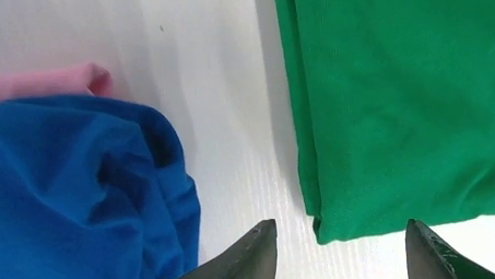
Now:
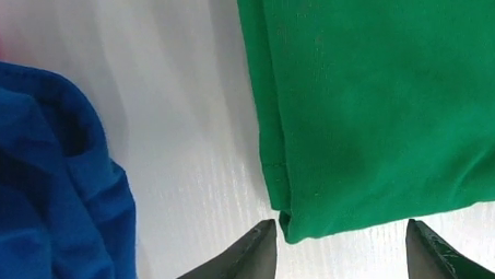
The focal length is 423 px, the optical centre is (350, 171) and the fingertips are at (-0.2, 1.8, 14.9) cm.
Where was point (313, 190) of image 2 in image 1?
[339, 199]
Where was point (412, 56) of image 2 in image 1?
[419, 92]
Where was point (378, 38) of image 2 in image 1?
[391, 79]
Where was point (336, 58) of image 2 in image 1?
[357, 95]
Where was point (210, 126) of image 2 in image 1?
[259, 147]
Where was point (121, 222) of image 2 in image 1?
[190, 221]
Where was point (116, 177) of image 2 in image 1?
[188, 186]
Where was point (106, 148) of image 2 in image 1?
[183, 162]
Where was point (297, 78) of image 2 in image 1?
[327, 110]
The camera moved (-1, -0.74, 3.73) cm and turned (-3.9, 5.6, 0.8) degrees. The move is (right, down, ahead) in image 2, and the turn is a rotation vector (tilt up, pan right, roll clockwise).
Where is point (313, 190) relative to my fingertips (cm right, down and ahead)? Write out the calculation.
Same point in image 1: (339, 199)
Lens distortion: small, but there's too little parallax to triangulate reliably
Depth: about 15.2 cm
Right of the camera = (x - centre x) * depth / focal length = (313 - 350) * 15.2 / 423 = -1.3 cm
Down from the camera = (y - centre y) * depth / focal length = (190 - 171) * 15.2 / 423 = 0.7 cm
From the fingertips = (right, down, depth) - fingertips = (-1.3, 0.7, 15.2) - (-0.2, 1.8, 14.9) = (-1.1, -1.1, 0.3) cm
Between the fingers? maybe
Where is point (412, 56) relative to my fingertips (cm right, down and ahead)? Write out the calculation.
Same point in image 1: (419, 92)
Lens distortion: small
With the camera's turn undone = (419, 92) rotated by (3.9, -5.6, -0.8) degrees = (376, 62)
Disparity in x = 376 - 412 = -36 px
Pixels from centre = 376 - 350 = 26 px
Depth = (focal length * move right - pixels from centre * move ahead) / disparity = (423 * (-1) - 26 * 3.73) / (-36) = (-423 - 96.98) / (-36) = -519.98 / (-36) = 14.4 cm
Right of the camera = (x - centre x) * depth / focal length = (412 - 350) * 14.4 / 423 = 2.1 cm
Down from the camera = (y - centre y) * depth / focal length = (56 - 171) * 14.4 / 423 = -3.9 cm
From the fingertips = (right, down, depth) - fingertips = (2.1, -3.9, 14.4) - (-0.2, 1.8, 14.9) = (2.3, -5.7, -0.5) cm
Between the fingers? no
